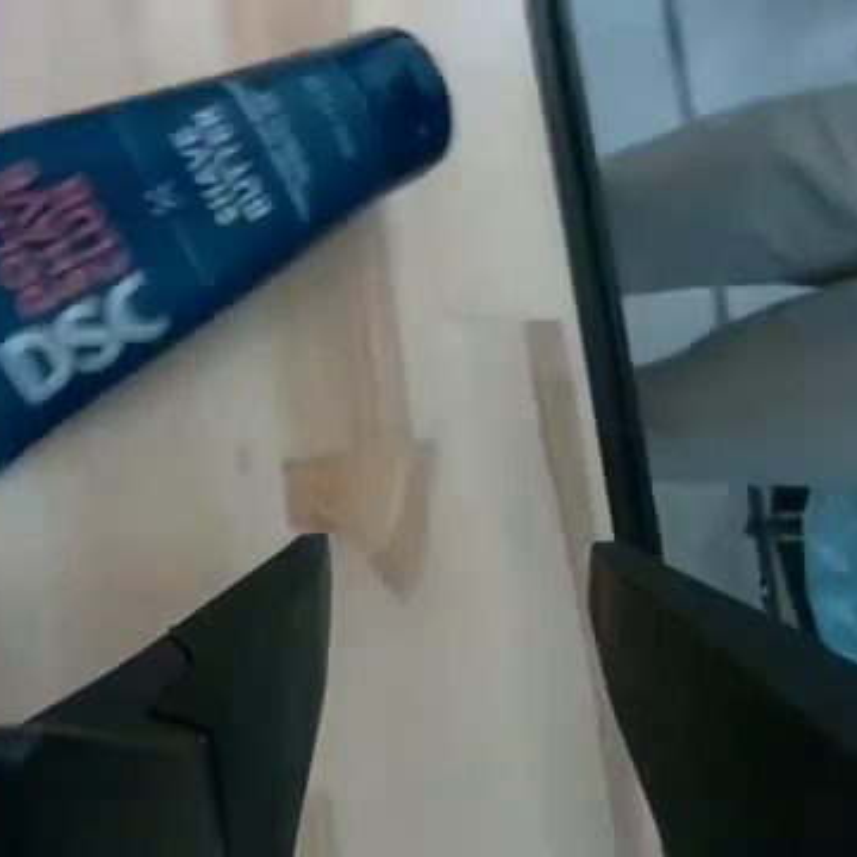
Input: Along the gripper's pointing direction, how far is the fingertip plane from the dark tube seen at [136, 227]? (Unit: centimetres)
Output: 2.5cm
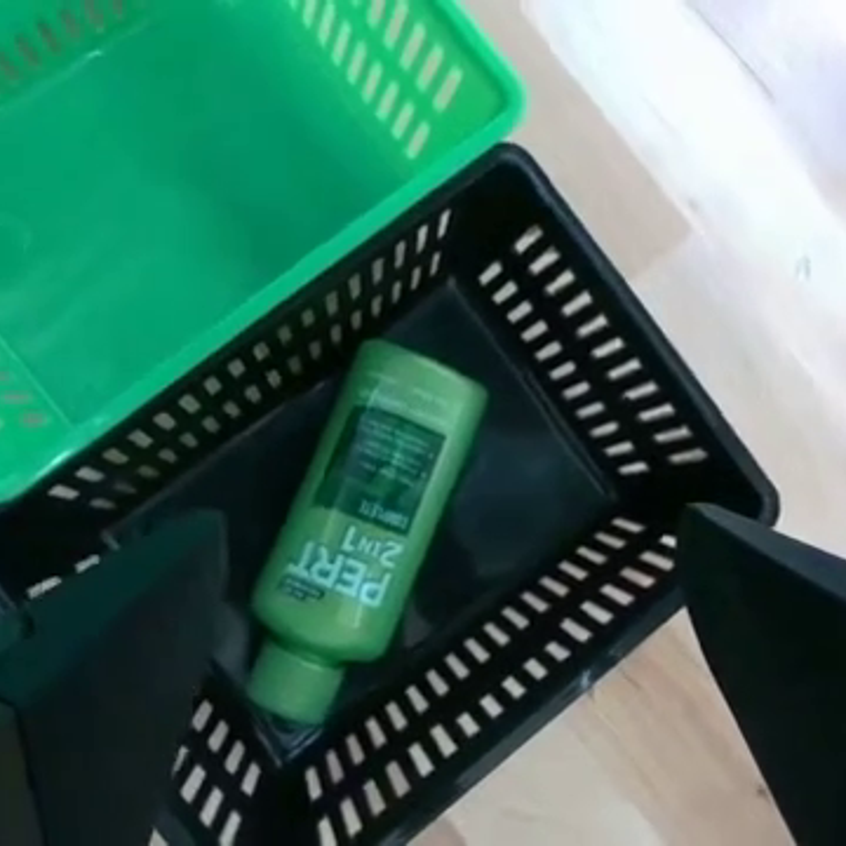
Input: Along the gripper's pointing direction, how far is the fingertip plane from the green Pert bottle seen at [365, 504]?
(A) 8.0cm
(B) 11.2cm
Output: A
